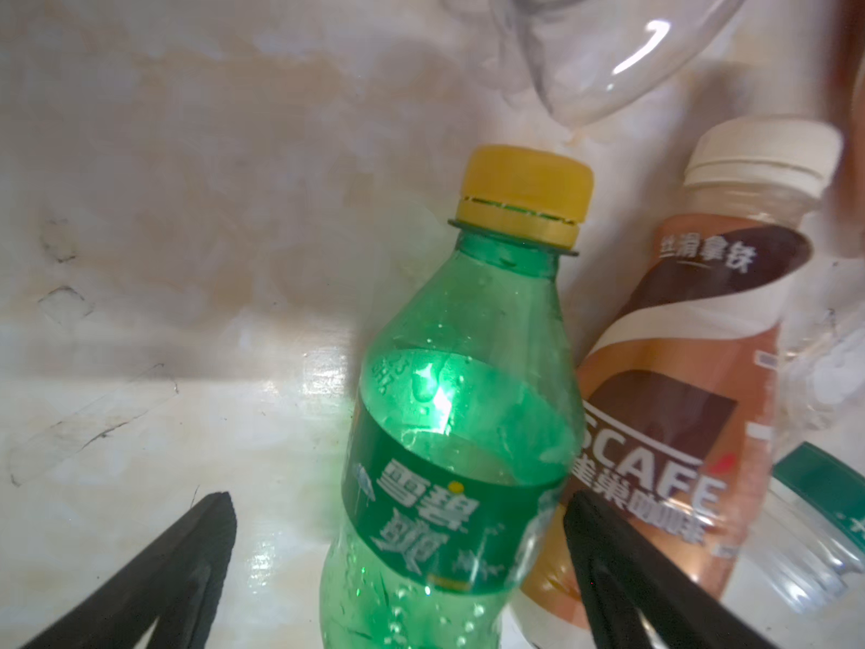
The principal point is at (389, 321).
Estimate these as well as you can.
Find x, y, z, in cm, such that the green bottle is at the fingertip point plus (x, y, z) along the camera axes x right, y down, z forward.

1.7, -2.7, -1.5

